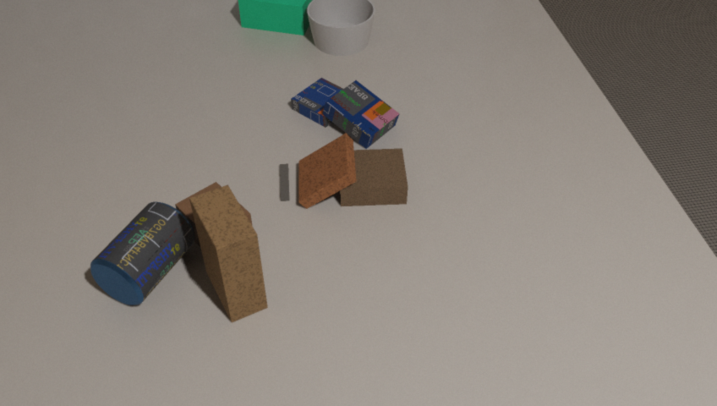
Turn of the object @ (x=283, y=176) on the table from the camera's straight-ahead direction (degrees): 6
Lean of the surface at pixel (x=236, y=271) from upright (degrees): 0
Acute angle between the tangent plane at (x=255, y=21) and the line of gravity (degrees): 0
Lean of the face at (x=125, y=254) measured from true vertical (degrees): 77
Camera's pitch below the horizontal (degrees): 46
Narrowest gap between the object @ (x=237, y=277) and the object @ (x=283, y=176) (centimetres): 11.1
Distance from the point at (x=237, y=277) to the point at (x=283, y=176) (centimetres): 24.8
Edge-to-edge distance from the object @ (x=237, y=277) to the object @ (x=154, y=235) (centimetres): 2.6
